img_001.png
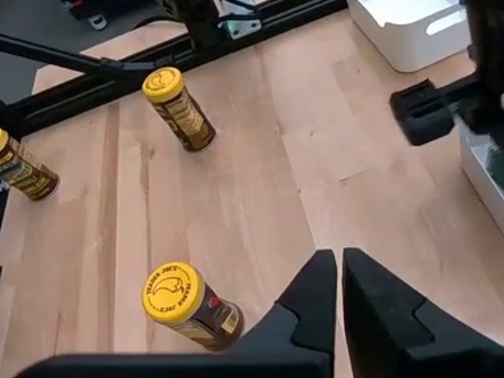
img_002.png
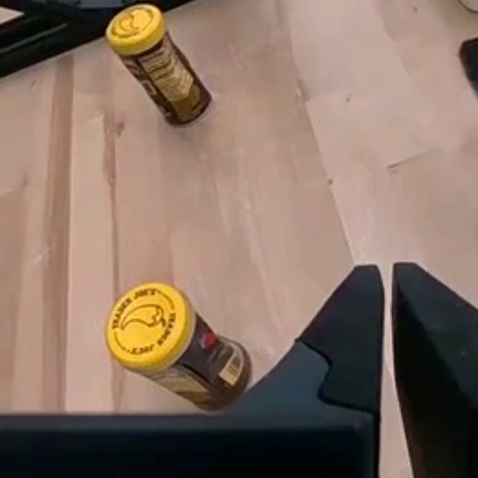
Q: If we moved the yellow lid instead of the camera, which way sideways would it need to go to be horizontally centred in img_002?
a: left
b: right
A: b
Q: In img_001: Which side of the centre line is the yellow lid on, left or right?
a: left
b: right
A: a
